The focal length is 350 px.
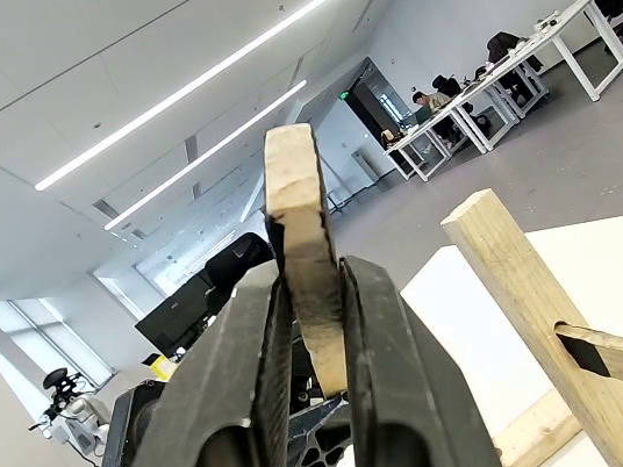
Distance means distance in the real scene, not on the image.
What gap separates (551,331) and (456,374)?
0.550 ft

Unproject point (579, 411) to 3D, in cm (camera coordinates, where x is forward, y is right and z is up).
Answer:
(20.9, 16.4, -10.9)

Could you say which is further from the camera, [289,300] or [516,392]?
[516,392]

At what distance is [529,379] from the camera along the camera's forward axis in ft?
1.222

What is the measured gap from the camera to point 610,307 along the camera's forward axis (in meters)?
0.370

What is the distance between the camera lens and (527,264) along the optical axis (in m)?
0.182

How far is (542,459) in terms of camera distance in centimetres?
29.2

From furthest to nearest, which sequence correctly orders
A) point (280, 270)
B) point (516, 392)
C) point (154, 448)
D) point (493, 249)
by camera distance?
1. point (516, 392)
2. point (493, 249)
3. point (280, 270)
4. point (154, 448)

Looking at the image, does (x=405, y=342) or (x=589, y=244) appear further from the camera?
(x=589, y=244)

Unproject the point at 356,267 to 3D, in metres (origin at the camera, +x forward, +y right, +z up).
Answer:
(0.085, 0.011, -0.008)

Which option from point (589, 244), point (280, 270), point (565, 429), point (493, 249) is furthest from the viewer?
point (589, 244)

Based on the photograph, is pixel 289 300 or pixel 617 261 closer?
pixel 289 300

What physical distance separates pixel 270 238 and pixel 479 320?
523 mm

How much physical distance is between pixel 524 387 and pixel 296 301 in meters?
0.391

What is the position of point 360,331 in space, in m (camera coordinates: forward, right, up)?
(0.066, 0.009, -0.019)

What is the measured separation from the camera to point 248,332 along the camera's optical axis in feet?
0.217

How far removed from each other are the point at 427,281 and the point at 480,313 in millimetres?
216

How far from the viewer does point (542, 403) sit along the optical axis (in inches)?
12.28

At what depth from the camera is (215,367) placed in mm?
60

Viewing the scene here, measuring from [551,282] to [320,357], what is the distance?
0.149 metres

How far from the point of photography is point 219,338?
0.065 m

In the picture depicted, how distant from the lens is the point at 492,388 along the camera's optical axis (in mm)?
398

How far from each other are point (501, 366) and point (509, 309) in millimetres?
282
